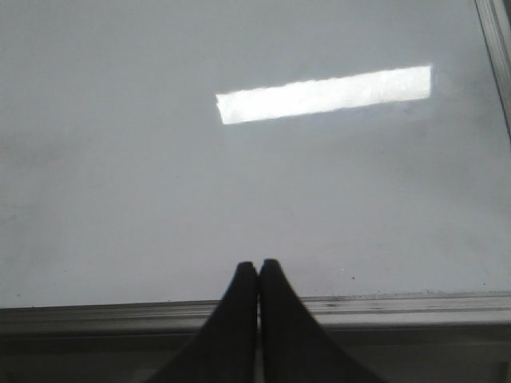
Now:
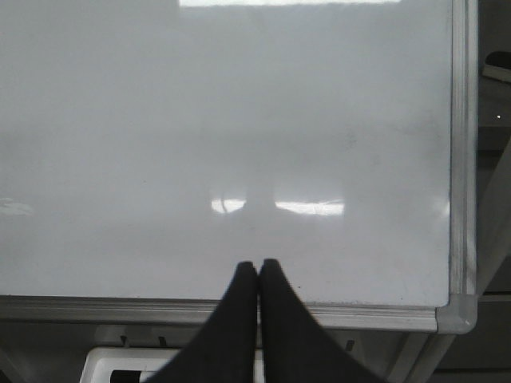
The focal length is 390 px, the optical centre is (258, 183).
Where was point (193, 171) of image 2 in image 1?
[226, 161]
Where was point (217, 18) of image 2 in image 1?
[244, 23]
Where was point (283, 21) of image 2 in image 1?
[306, 17]
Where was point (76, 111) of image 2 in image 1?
[113, 116]
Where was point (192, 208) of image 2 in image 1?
[226, 198]
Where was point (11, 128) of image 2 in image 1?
[52, 138]
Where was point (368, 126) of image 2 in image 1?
[406, 98]
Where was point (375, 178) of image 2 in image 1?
[424, 149]
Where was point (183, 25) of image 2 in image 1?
[213, 33]
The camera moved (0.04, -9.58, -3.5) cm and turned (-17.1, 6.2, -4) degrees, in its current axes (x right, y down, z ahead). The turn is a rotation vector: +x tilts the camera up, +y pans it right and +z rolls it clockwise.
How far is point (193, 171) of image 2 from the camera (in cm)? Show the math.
Same point in image 1: (226, 161)
Lens distortion: small
Corrected for the turn = (226, 161) rotated by (17.1, -6.2, 4) degrees = (185, 33)
Parallax in y = 33 - 171 = -138 px
Pixels from centre = 33 - 183 = -150 px
Depth = (focal length * move down - pixels from centre * move ahead) / parallax = (390 * (-9.58) - (-150) * (-3.5)) / (-138) = (-3736.2 - 525) / (-138) = -4261.2 / (-138) = 30.9 cm
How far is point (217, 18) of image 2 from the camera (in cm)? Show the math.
Same point in image 1: (244, 23)
Lens distortion: small
Corrected for the turn = (244, 23) rotated by (17.1, -6.2, 4) degrees = (212, -142)
Parallax in y = -142 - 18 = -160 px
Pixels from centre = -142 - 183 = -325 px
Depth = (focal length * move down - pixels from centre * move ahead) / parallax = (390 * (-9.58) - (-325) * (-3.5)) / (-160) = (-3736.2 - 1137.5) / (-160) = -4873.7 / (-160) = 30.5 cm
